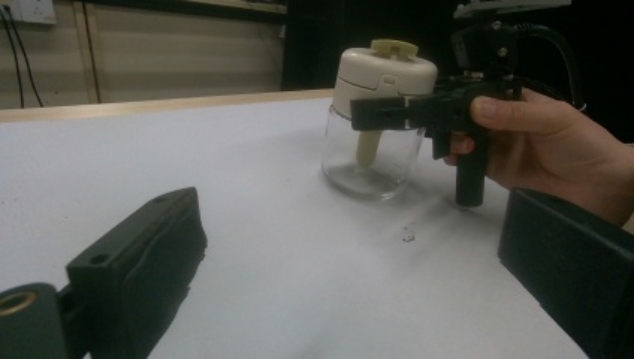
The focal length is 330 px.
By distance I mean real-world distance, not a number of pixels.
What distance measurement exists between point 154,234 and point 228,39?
1688 mm

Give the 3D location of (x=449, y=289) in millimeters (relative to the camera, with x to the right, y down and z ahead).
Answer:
(86, 71, 210)

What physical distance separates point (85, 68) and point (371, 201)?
4.534 ft

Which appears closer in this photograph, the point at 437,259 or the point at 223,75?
the point at 437,259

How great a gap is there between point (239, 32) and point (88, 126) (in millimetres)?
1429

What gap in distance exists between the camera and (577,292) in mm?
68

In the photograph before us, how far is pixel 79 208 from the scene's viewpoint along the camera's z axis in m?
0.218

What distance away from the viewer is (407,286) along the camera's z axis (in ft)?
0.676

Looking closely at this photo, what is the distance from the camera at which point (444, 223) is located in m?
0.277

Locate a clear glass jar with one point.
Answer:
(370,160)

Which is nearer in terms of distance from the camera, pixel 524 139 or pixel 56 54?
pixel 524 139

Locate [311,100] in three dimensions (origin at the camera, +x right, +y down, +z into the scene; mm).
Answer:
(-9, -128, 525)

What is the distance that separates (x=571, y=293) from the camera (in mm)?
70

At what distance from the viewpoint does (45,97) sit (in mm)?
1169

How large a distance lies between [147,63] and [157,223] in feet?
5.084

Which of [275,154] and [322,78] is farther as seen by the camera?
[322,78]

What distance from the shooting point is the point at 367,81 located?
24.3cm

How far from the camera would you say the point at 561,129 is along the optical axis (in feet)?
0.702
